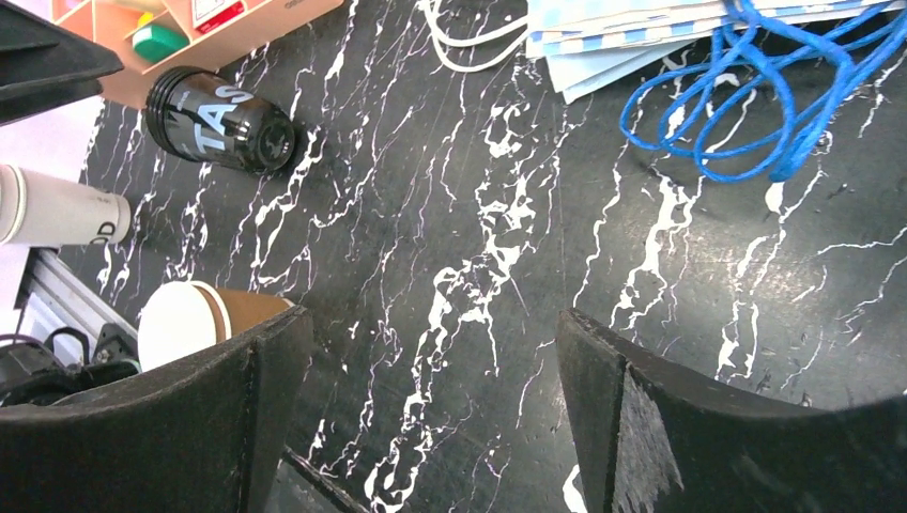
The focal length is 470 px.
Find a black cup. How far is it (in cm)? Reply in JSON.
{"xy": [212, 122], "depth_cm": 39.5}
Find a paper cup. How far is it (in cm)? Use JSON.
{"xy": [58, 213], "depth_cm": 49.1}
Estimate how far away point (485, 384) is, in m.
0.346
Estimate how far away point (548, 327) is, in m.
0.328
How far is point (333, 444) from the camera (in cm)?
40.4
